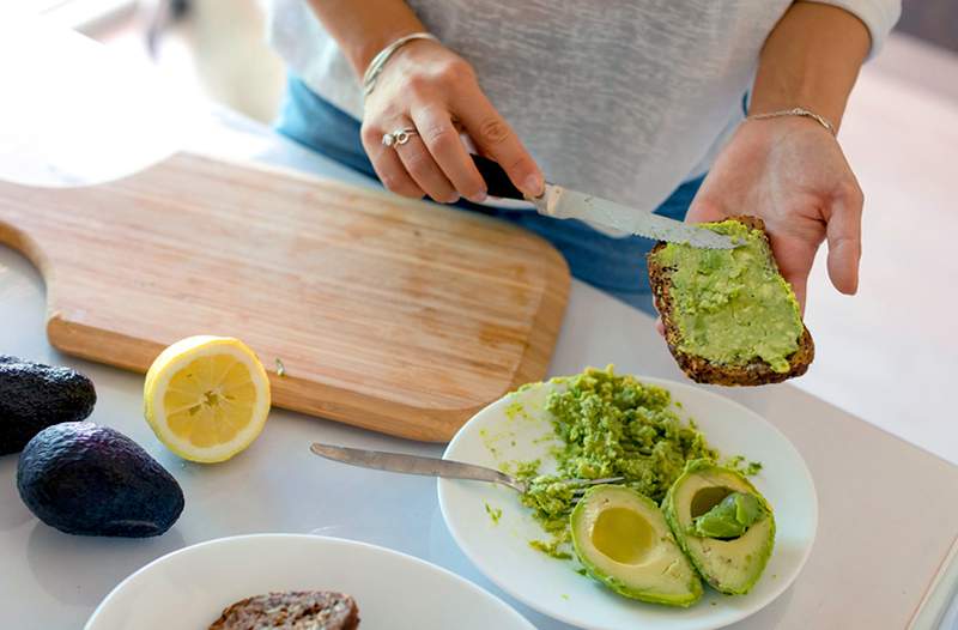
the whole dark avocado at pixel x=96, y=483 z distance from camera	93.1 centimeters.
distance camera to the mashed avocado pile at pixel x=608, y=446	102.6 centimeters.
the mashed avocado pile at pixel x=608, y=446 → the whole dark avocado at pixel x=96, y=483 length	30.4 centimeters.
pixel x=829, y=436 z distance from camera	112.3 centimeters.
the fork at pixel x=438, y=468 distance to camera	99.3 centimeters.
